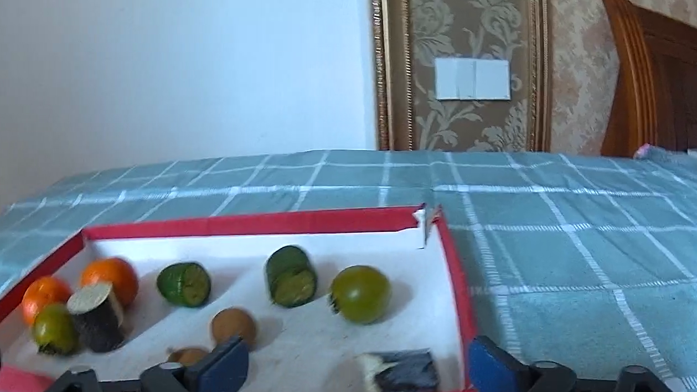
Q1. If this image were rotated a full 360 degrees, on which side of the brown round fruit located at (231, 320) would the green tomato located at (361, 288) be, right or left?
A1. Right

Q2. If a strip of tape covers one side edge of the picture far enough to hide the brown round fruit located at (231, 320) but not the green tomato located at (361, 288), which edge is it on: left or right?
A2. Left

